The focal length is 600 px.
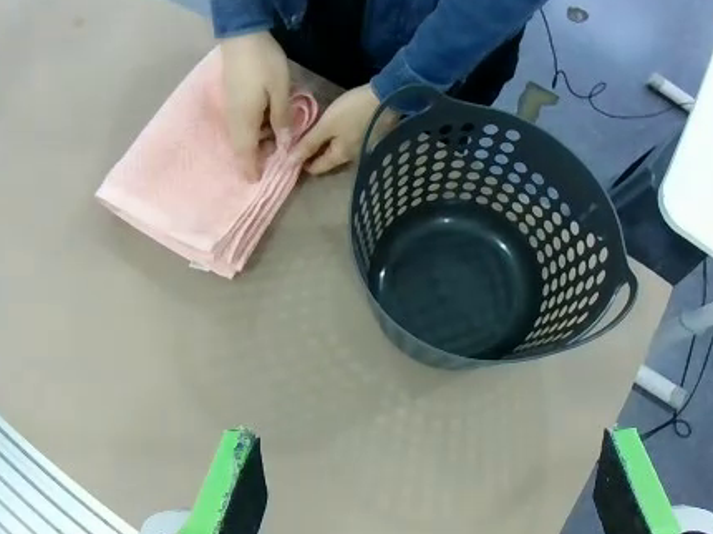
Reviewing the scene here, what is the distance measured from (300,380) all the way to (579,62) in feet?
5.719

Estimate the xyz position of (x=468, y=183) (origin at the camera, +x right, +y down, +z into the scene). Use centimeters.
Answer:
(12.5, -9.4, 66.2)

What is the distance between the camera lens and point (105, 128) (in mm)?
760

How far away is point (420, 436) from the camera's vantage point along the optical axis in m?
0.649

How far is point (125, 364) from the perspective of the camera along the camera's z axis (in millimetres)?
666

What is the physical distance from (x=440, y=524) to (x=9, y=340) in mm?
567

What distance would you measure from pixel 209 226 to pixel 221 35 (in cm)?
21.3

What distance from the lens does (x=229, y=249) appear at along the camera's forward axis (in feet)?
2.177

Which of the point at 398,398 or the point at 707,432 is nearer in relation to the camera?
the point at 398,398

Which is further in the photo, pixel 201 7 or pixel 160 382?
pixel 201 7

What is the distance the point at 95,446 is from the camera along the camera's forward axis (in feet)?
2.082

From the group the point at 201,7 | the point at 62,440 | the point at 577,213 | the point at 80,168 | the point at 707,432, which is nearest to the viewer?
the point at 577,213

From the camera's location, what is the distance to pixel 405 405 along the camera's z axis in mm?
659

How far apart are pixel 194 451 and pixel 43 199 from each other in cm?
38.8

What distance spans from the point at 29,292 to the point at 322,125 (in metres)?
0.424

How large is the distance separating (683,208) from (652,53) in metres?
1.544

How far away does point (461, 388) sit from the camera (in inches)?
26.20

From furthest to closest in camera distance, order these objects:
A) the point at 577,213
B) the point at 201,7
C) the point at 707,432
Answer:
the point at 201,7 → the point at 707,432 → the point at 577,213

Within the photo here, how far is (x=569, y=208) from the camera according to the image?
1.928 ft

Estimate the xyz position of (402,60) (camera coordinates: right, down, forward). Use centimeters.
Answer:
(4.6, -22.2, 62.1)

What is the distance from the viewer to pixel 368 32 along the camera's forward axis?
703mm

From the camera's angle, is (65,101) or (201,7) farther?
(201,7)

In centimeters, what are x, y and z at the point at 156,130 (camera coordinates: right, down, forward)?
(-24.3, -16.5, 69.0)
